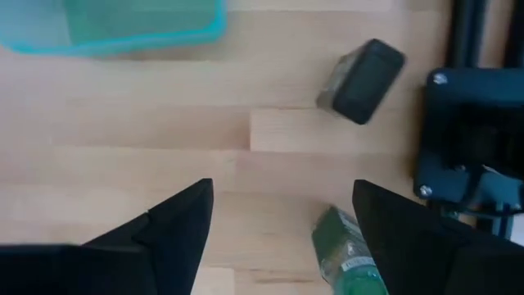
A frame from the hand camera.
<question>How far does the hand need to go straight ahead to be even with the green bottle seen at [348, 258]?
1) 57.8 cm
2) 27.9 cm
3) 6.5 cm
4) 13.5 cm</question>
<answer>3</answer>
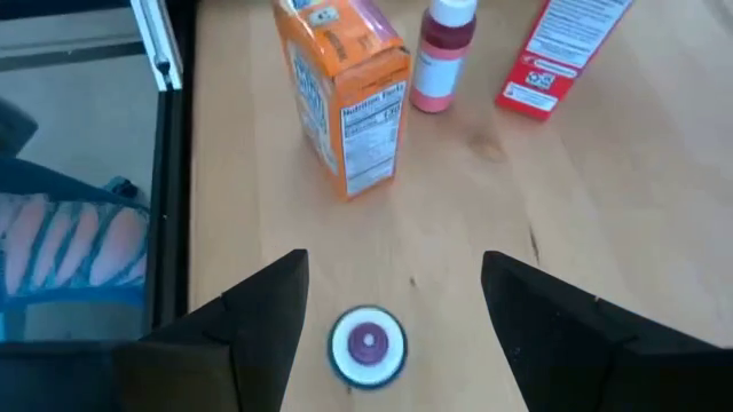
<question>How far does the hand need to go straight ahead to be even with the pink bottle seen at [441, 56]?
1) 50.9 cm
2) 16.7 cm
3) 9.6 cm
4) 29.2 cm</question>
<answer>2</answer>
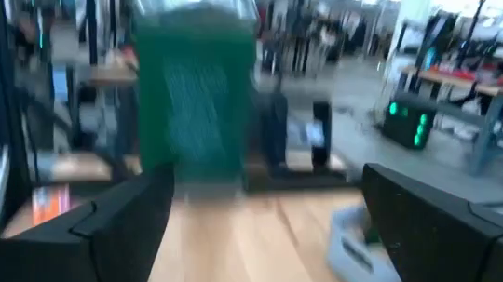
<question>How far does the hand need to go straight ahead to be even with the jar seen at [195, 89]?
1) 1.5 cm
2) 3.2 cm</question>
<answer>1</answer>
